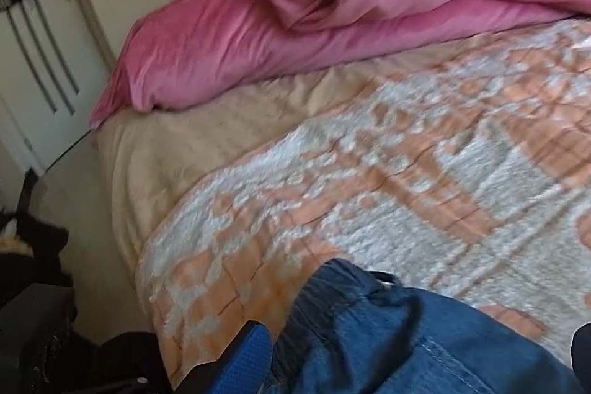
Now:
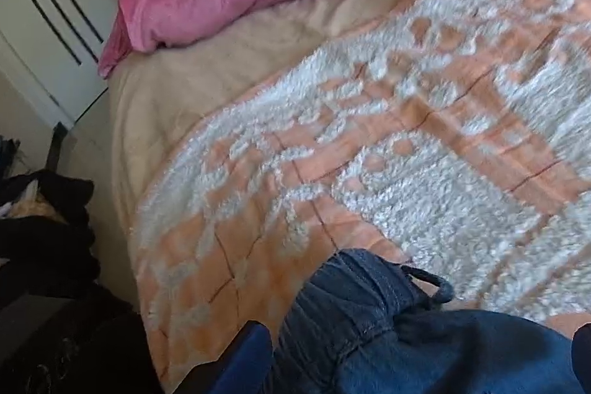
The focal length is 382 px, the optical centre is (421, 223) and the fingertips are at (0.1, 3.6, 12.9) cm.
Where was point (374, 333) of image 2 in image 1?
[357, 298]
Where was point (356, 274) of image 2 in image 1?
[342, 271]
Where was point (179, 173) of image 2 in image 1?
[188, 217]
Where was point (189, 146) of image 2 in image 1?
[196, 196]
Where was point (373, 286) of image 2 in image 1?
[353, 277]
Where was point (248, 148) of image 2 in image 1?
[249, 200]
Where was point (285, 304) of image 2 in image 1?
[284, 309]
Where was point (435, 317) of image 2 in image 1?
[391, 293]
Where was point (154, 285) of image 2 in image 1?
[169, 303]
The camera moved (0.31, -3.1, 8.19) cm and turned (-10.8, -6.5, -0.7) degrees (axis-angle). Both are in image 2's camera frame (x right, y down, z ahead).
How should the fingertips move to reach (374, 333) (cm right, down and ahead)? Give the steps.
Match in image 1: (357, 298)
Lens distortion: small
Corrected for the turn = (357, 298) rotated by (10.8, 6.5, 0.7) degrees = (401, 224)
Parallax in y = 224 - 333 = -109 px
Pixels from centre = 224 - 223 = 1 px
Depth = (focal length * move down - pixels from centre * move ahead) / parallax = (382 * (-3.1) - 1 * 8.19) / (-109) = (-1184.2 - 8.19) / (-109) = -1192.39 / (-109) = 10.9 cm
Right of the camera = (x - centre x) * depth / focal length = (374 - 421) * 10.9 / 382 = -1.3 cm
Down from the camera = (y - centre y) * depth / focal length = (333 - 223) * 10.9 / 382 = 3.1 cm
From the fingertips = (right, down, depth) - fingertips = (-1.3, 3.1, 10.9) - (0.1, 3.6, 12.9) = (-1.4, -0.5, -2.0) cm
Is that point where the fingertips would close? yes
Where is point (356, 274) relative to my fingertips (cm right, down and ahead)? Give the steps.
Match in image 1: (342, 271)
Lens distortion: small
Corrected for the turn = (342, 271) rotated by (10.8, 6.5, 0.7) degrees = (387, 198)
Parallax in y = 198 - 274 = -76 px
Pixels from centre = 198 - 223 = -25 px
Depth = (focal length * move down - pixels from centre * move ahead) / parallax = (382 * (-3.1) - (-25) * 8.19) / (-76) = (-1184.2 - (-204.75)) / (-76) = -979.45 / (-76) = 12.9 cm
Right of the camera = (x - centre x) * depth / focal length = (356 - 421) * 12.9 / 382 = -2.2 cm
Down from the camera = (y - centre y) * depth / focal length = (274 - 223) * 12.9 / 382 = 1.7 cm
From the fingertips = (right, down, depth) - fingertips = (-2.2, 1.7, 12.9) - (0.1, 3.6, 12.9) = (-2.3, -1.9, 0.0) cm
Is that point where the fingertips would close? no
